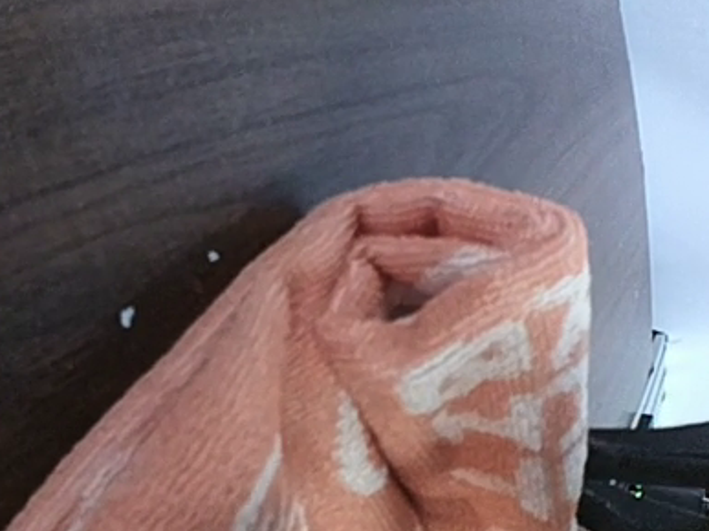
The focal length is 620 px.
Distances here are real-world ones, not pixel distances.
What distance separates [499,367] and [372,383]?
22 millimetres

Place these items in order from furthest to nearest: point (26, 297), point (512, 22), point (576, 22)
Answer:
point (576, 22) > point (512, 22) > point (26, 297)

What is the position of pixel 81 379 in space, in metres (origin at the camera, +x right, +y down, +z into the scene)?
(-0.043, 0.018, 0.090)

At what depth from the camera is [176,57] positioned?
0.10 m

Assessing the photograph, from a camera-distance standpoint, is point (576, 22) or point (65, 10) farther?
point (576, 22)

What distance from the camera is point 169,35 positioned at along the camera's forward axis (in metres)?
0.10

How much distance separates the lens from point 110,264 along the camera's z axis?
0.10 metres

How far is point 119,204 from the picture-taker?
0.10 metres

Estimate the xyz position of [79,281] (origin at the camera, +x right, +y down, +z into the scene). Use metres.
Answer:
(-0.043, 0.002, 0.090)

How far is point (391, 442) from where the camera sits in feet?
0.37

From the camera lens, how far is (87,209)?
9.1cm

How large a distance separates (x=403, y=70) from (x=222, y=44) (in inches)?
2.60

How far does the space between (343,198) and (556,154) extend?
0.18 m

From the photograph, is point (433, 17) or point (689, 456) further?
point (433, 17)

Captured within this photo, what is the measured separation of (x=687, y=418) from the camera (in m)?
0.58

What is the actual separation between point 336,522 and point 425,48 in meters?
0.13

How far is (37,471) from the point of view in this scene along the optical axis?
0.271 feet

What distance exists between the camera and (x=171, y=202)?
0.10m

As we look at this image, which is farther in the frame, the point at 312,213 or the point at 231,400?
the point at 312,213

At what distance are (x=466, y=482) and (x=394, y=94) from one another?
3.96 inches

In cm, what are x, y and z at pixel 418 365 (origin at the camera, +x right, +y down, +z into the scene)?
(1.0, 1.6, 9.8)

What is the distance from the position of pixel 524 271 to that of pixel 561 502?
0.170ft

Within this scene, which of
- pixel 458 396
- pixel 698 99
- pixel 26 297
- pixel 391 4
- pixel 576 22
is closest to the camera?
pixel 26 297
